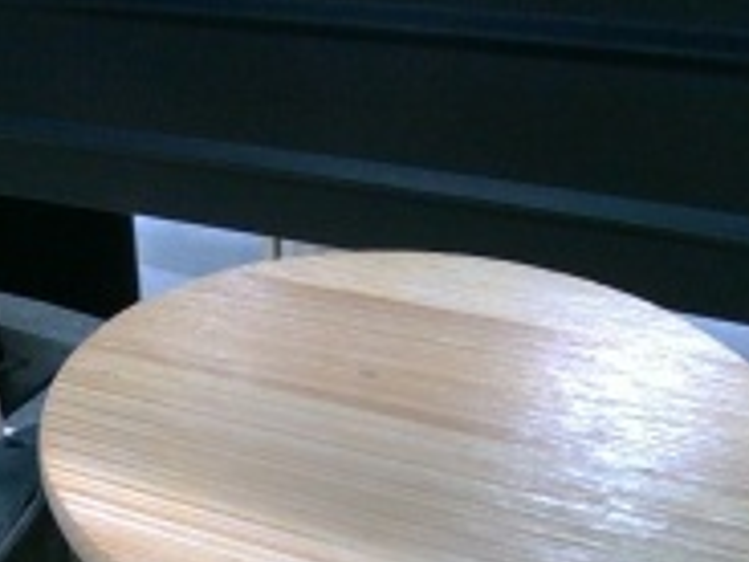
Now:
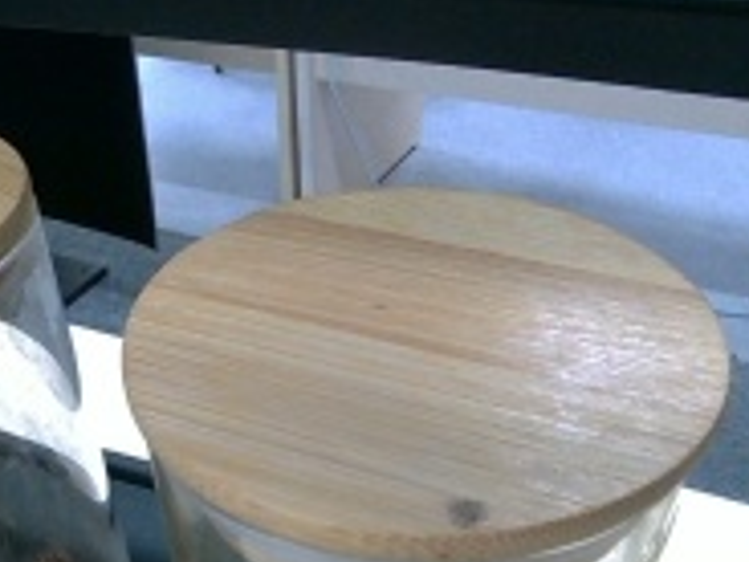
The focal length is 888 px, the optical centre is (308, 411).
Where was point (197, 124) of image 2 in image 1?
hidden
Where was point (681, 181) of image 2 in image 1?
hidden
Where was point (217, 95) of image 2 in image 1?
hidden
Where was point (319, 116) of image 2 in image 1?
hidden
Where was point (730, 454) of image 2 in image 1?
hidden
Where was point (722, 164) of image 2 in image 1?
hidden
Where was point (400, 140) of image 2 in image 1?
hidden
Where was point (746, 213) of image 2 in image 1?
hidden
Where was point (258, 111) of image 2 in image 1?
hidden
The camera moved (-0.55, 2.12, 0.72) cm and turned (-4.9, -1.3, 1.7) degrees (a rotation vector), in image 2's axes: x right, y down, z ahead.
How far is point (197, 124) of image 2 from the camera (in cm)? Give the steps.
Same point in image 1: hidden, so can't triangulate
Depth ≈ 223.1 cm
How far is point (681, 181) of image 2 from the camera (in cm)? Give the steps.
Same point in image 1: hidden, so can't triangulate
Depth ≈ 192.3 cm
